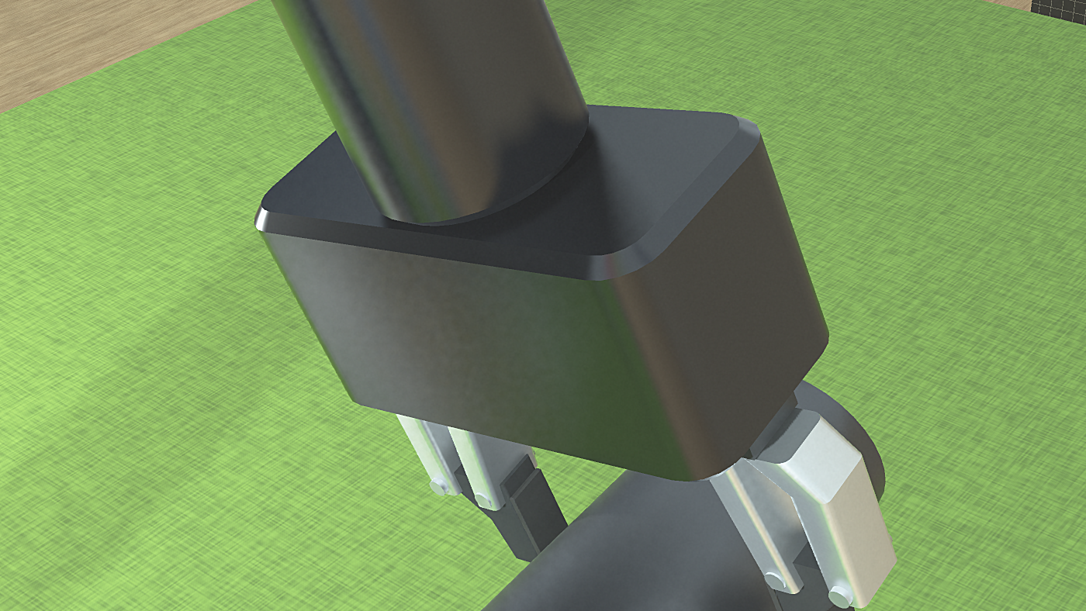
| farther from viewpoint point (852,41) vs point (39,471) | point (852,41) |
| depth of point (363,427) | 41.0 in |
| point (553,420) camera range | 12.8 in |
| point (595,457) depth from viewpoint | 12.7 in |
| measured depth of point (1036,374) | 41.8 in |
